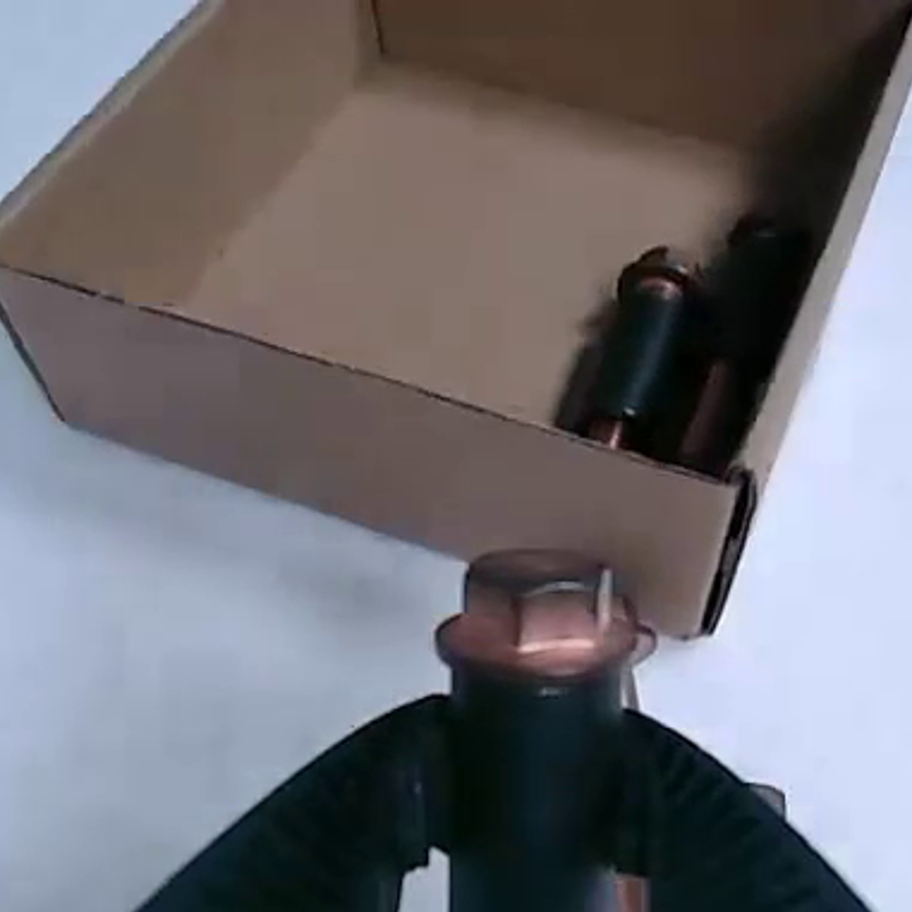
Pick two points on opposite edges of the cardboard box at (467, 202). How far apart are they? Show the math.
True size ≈ 15.3 cm
Edges: (122, 82), (818, 325)
Size in the image = √((818 - 122)² + (325 - 82)²) = 737 px
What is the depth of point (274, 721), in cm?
20.8
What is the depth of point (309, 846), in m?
0.103
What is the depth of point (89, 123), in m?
0.219
